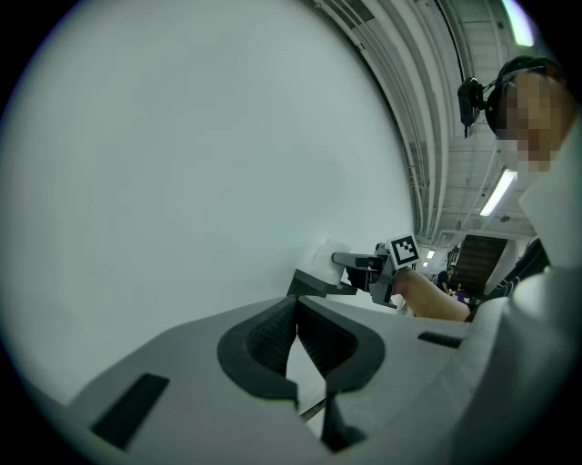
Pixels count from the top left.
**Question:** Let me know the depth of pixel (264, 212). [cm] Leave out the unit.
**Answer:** 25

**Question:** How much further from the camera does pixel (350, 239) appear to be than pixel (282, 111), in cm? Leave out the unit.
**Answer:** 23

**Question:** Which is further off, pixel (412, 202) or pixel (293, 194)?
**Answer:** pixel (412, 202)

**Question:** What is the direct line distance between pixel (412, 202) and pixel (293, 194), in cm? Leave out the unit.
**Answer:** 237

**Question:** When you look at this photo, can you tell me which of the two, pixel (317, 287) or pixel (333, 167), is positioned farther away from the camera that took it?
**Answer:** pixel (333, 167)

